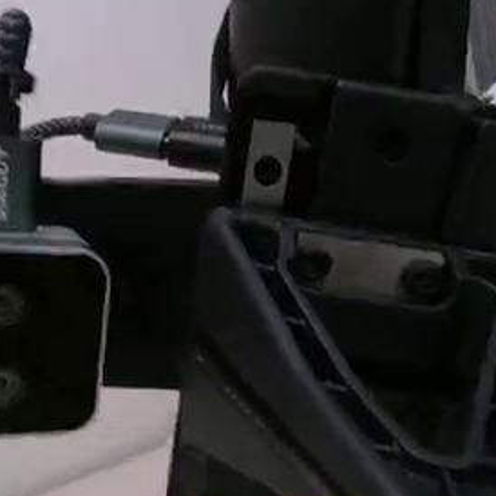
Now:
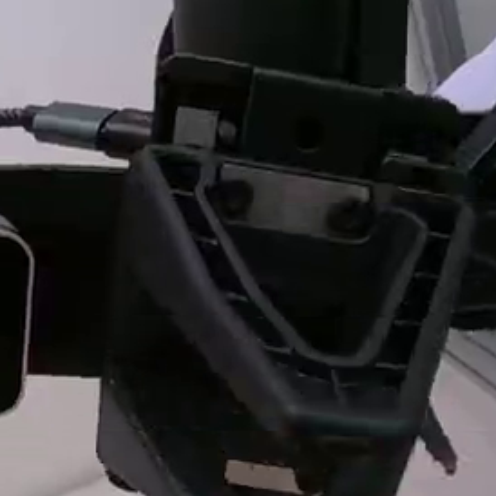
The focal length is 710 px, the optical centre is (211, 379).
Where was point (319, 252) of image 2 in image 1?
moved
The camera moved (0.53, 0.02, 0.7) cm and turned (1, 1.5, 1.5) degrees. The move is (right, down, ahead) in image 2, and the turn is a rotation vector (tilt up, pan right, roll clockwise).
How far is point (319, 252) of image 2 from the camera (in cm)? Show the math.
Match in image 1: it moved, so can't triangulate
Depth by eye ≈ 13.3 cm
